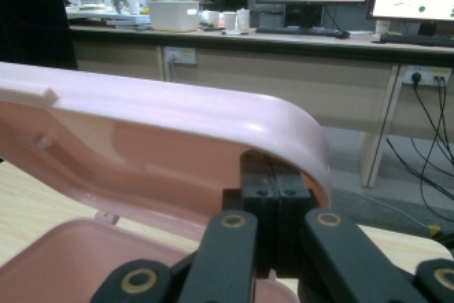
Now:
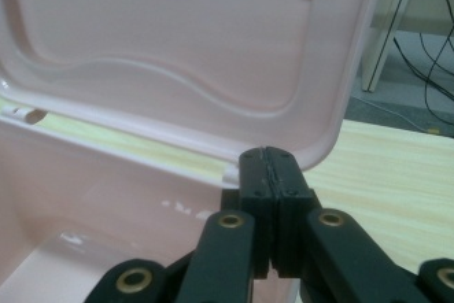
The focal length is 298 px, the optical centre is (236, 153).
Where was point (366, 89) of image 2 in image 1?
[366, 185]
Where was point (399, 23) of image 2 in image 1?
[389, 129]
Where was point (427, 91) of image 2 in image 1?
[423, 188]
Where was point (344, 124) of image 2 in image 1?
hidden
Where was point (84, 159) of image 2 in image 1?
[148, 252]
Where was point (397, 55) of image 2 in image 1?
[391, 154]
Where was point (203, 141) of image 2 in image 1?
hidden
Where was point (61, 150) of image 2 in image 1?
[132, 244]
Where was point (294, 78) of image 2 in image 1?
hidden
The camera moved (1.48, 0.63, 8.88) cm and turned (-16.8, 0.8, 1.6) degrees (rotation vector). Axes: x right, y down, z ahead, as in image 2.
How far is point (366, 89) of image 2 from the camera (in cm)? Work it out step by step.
Same point in image 1: (366, 185)
Lens distortion: small
Without the rotation = (366, 185) rotated by (16.8, -0.8, -1.6) degrees = (362, 93)
Shift in x = 362 − 366 = -4 px, too small to triangulate
Depth by eye ≈ 149.2 cm
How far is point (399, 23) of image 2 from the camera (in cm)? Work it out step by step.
Same point in image 1: (389, 129)
Lens distortion: small
Without the rotation = (389, 129) rotated by (16.8, -0.8, -1.6) degrees = (393, 32)
Shift in y = 32 − 23 = 9 px, too small to triangulate
Depth by eye ≈ 126.4 cm
